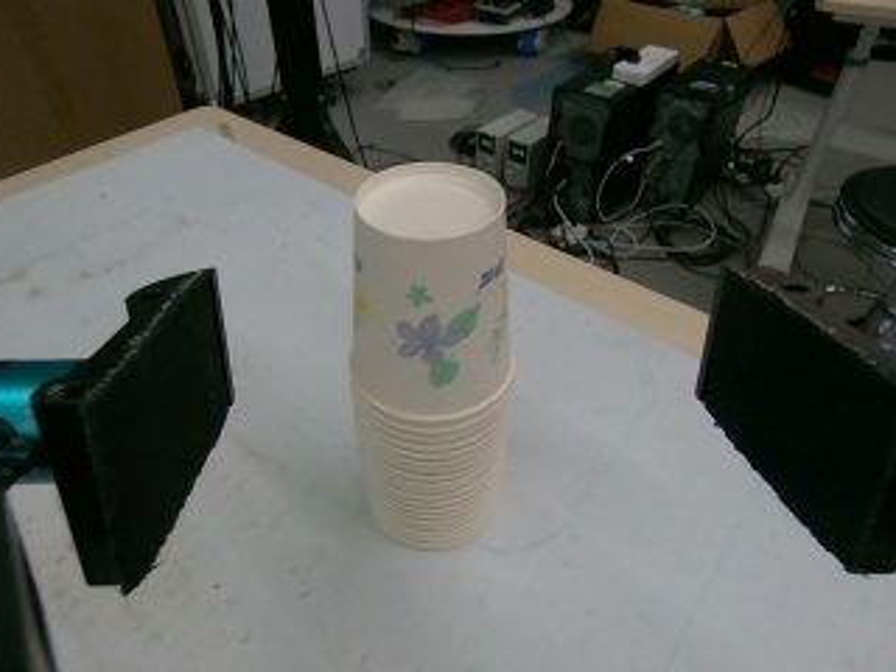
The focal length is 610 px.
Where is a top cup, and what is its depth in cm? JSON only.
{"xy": [432, 359], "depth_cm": 22.2}
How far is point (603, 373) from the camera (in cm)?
39.9
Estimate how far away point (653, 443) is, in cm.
35.6
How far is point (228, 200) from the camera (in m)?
0.580
